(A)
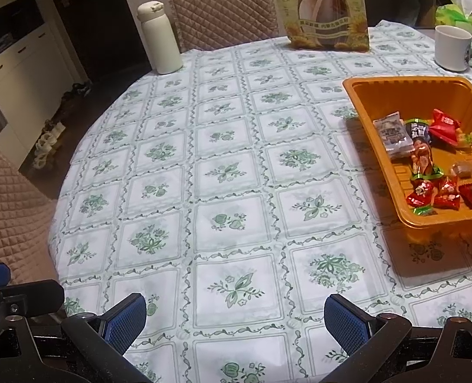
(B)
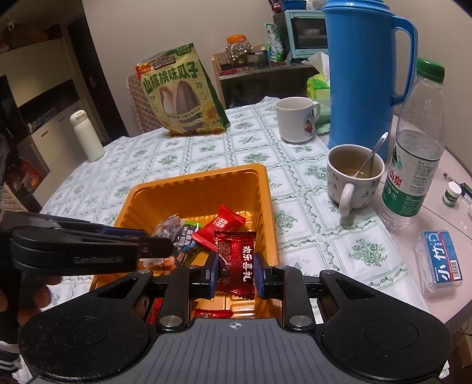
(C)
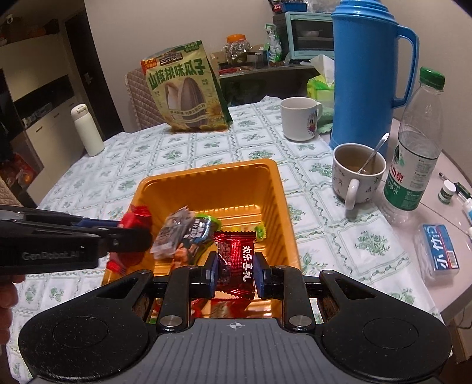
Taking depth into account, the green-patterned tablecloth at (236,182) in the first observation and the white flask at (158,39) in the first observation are 48.0 centimetres apart.
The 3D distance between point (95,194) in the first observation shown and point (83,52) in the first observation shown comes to 311.2 centimetres.
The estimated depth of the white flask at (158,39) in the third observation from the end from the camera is 69.1 centimetres.
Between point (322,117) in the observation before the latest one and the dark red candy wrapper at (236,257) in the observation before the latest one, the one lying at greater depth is point (322,117) in the observation before the latest one.
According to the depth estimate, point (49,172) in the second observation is 174.1 centimetres from the camera.
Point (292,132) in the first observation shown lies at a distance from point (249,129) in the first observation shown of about 6.9 centimetres.
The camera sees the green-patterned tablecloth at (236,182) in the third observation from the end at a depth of 41.7 centimetres.
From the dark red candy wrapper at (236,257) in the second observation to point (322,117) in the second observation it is 45.1 centimetres.
